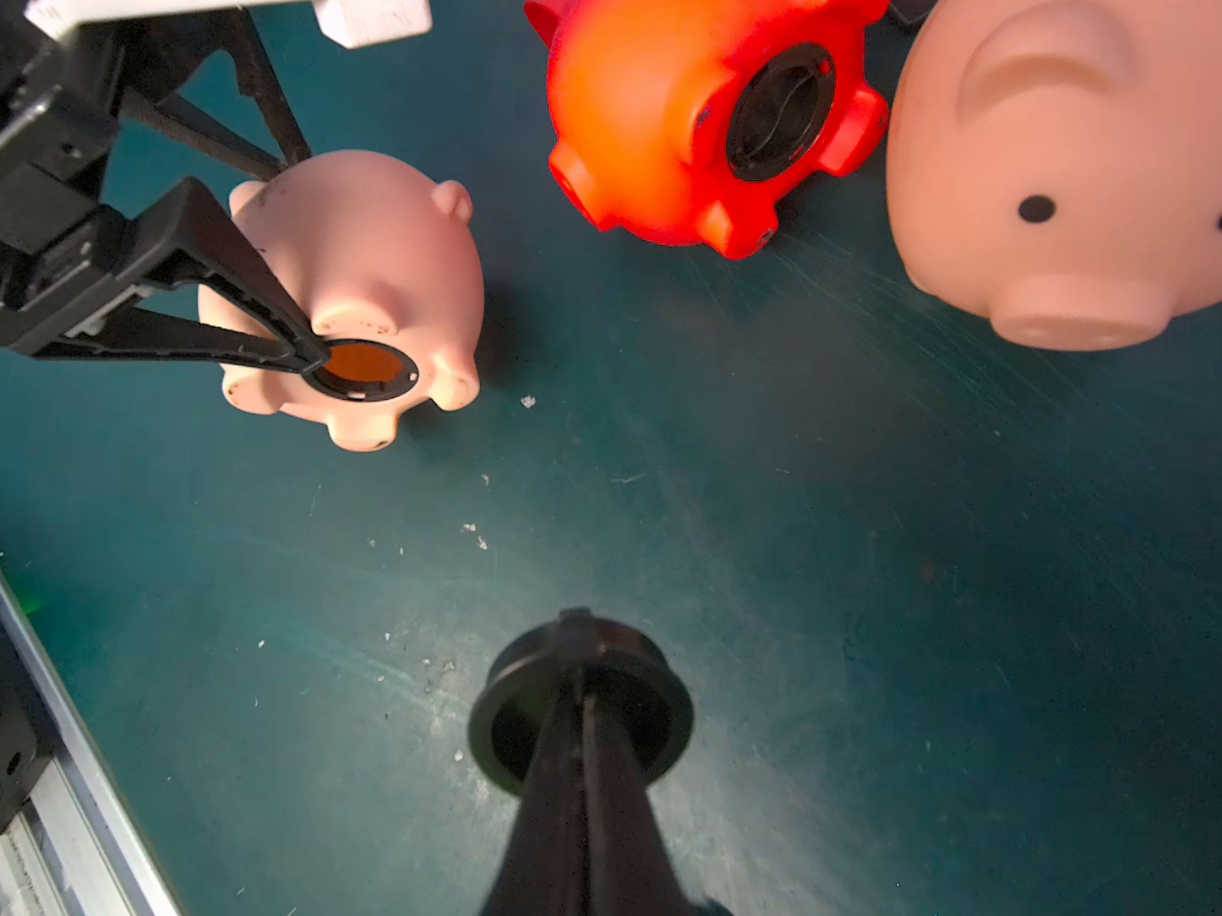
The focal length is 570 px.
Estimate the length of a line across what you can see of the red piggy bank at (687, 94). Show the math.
Real size ≈ 12.0 cm
Endpoints: (548, 94), (878, 94)
Apparent size = 878 - 548 = 330 px
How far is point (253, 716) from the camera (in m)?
0.27
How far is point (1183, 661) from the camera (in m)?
0.17
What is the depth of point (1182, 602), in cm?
17.4
